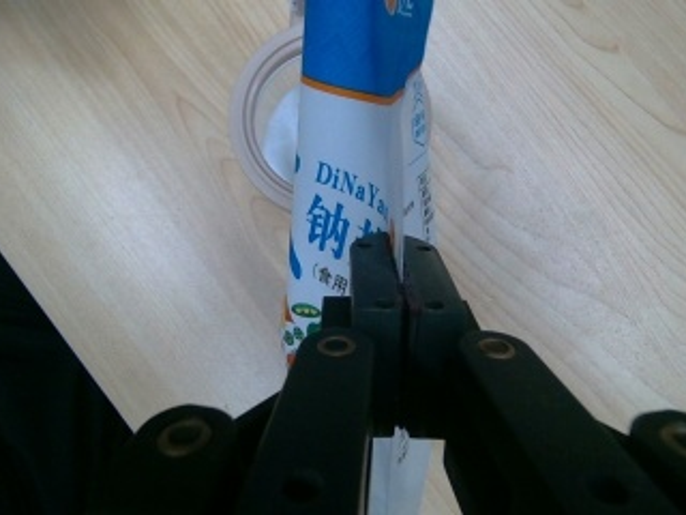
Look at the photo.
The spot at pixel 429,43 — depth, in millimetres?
I'd say 274 millimetres.
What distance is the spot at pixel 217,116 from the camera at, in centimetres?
Roughly 27.6 centimetres.
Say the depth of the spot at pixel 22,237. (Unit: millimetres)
The camera is 278 millimetres from the spot at pixel 22,237.
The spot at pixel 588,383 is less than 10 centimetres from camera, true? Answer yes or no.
no
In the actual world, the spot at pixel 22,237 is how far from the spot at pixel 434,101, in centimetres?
Somewhere around 25.6 centimetres.
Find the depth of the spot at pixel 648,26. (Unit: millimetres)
Depth: 270 millimetres.
